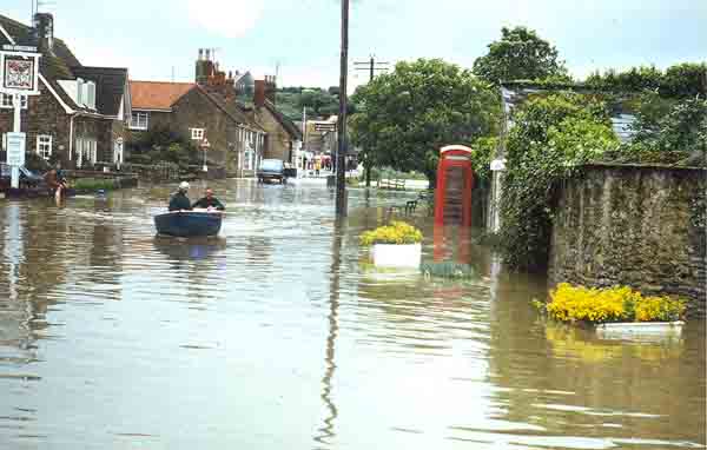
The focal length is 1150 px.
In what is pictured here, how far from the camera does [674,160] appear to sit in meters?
15.7

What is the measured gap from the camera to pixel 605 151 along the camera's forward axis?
1645cm

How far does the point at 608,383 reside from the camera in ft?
35.9

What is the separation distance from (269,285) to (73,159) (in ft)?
170

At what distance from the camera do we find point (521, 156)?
21562 millimetres

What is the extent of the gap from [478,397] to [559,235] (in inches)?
322

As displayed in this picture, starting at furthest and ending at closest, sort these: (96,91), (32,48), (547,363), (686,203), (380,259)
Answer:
(96,91)
(32,48)
(380,259)
(686,203)
(547,363)

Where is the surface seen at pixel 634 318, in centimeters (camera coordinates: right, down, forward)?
(354, 118, 1445)

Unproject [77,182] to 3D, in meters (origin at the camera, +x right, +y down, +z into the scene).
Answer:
(-12.89, -2.01, 53.44)

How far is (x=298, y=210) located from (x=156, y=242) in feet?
59.7

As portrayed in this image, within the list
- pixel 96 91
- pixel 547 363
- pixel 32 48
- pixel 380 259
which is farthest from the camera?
pixel 96 91

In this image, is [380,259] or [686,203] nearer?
[686,203]

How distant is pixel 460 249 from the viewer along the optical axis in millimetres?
27578

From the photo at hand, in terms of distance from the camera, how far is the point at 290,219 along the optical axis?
37.4 m

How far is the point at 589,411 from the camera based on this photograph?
31.5ft

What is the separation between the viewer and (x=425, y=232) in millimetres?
33438

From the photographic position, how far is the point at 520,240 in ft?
67.1

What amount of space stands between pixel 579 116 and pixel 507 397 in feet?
43.4

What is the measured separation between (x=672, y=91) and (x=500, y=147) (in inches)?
187

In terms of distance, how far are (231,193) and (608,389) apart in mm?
48617

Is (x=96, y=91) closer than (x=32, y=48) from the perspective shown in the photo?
No

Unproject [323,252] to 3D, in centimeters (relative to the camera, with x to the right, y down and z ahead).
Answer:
(-65, 60, 2495)

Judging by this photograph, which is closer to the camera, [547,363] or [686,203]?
[547,363]
